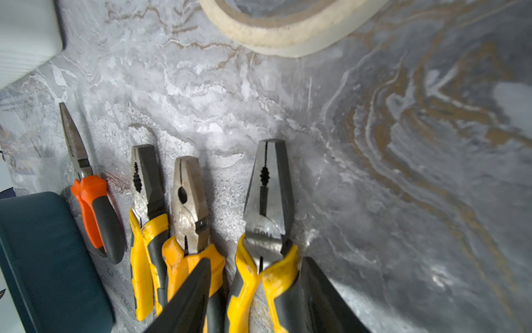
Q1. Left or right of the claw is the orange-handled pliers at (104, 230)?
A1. left

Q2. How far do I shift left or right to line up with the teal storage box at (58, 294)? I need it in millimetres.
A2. 254 mm to the left

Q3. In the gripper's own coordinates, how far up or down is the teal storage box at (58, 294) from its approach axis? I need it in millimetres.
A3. 157 mm down

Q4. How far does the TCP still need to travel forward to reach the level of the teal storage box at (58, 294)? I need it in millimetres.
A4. 77 mm

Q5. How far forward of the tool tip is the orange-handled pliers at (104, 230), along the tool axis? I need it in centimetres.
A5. 7.6 cm

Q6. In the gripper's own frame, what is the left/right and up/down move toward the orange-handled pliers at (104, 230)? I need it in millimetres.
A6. 156 mm to the left, then 53 mm down

